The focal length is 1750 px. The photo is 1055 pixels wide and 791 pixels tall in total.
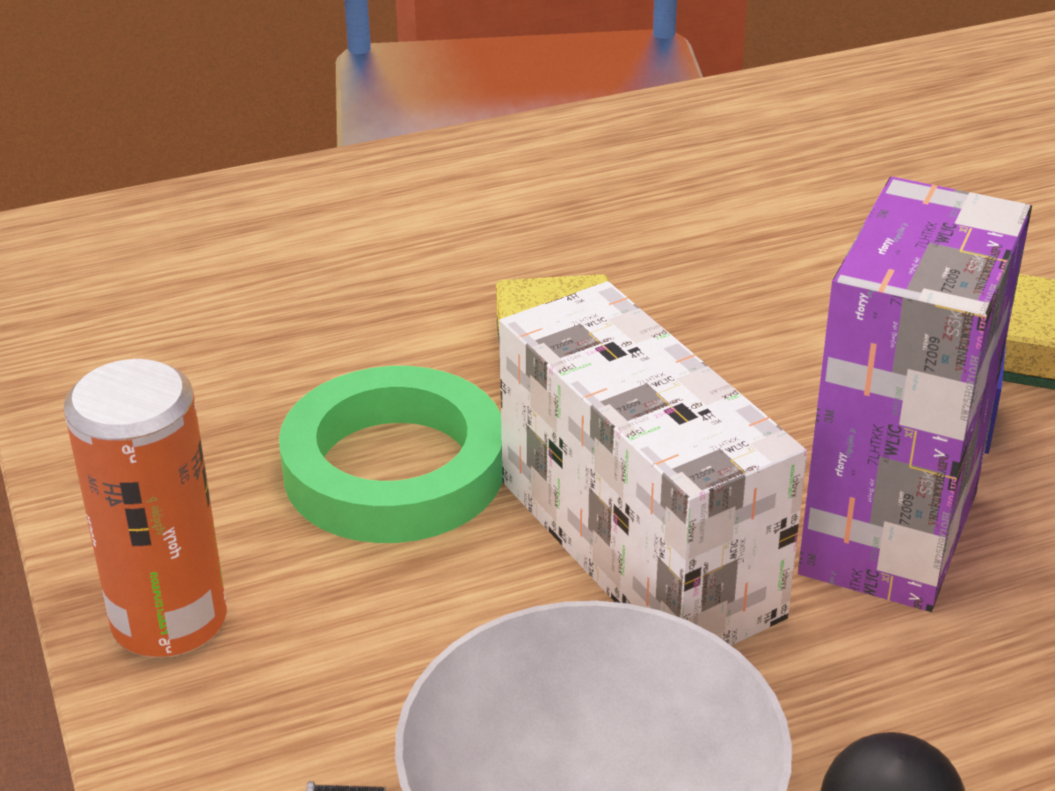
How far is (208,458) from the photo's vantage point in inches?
35.45

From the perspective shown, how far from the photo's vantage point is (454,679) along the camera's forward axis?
729mm

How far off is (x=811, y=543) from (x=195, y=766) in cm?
29.5

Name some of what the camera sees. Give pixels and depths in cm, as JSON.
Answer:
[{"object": "can", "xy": [148, 505], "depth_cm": 72.9}]

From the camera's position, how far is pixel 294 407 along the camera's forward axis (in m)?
0.895

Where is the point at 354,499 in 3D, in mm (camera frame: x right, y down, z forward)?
(-83, 50, 837)

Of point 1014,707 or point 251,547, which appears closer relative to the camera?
point 1014,707

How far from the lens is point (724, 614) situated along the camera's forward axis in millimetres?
775

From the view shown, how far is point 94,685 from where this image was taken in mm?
775

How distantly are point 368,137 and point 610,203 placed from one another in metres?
0.926

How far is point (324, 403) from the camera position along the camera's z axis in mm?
897

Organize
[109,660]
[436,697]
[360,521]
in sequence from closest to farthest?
[436,697]
[109,660]
[360,521]

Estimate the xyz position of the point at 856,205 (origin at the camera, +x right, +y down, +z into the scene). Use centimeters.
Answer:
(20.6, -11.9, 109.5)

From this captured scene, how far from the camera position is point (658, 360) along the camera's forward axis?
79.4 centimetres

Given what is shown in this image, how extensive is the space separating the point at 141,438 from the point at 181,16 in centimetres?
274.0

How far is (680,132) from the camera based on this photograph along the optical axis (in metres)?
1.171

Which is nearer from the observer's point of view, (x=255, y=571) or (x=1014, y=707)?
(x=1014, y=707)

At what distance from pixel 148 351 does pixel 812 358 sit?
0.370 meters
